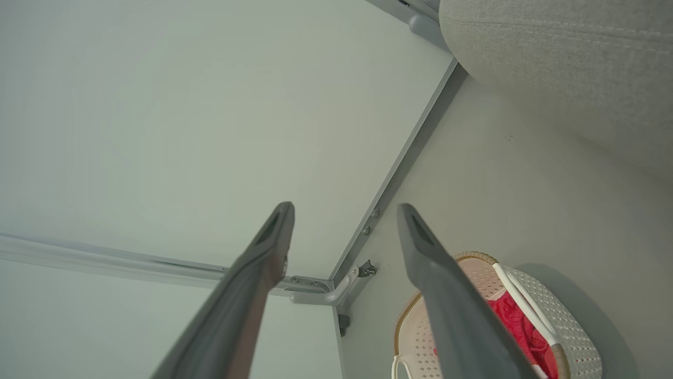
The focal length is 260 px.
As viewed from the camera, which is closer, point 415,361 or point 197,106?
point 415,361

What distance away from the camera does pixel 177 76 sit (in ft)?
2.01

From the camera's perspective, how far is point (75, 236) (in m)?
0.79

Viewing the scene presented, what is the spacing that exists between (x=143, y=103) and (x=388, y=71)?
0.63 m

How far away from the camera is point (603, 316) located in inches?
13.50

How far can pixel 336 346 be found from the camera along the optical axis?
847 mm

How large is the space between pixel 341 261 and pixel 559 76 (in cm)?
94.1

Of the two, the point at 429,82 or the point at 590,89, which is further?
the point at 429,82

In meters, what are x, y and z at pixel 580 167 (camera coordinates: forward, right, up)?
(0.415, 0.407, 0.036)

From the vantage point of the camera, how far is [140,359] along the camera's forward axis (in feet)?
2.01

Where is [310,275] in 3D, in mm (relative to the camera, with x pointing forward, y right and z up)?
(1060, -105, -358)

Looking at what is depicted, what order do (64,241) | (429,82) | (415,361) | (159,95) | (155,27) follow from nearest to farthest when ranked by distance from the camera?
(415,361)
(155,27)
(159,95)
(429,82)
(64,241)

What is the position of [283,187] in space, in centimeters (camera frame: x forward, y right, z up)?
(81.9, -16.6, 0.5)

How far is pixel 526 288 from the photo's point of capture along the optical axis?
0.33m

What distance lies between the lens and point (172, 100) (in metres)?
0.64

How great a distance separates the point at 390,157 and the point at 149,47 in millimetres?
687

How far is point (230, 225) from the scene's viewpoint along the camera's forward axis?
2.849 ft

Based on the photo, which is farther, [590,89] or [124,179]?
[124,179]

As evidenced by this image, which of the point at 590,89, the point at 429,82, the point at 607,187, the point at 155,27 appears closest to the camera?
the point at 590,89

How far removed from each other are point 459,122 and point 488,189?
22.6 centimetres

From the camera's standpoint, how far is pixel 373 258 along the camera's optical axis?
0.95m

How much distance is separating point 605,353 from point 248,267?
1.672 ft

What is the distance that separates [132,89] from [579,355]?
940mm
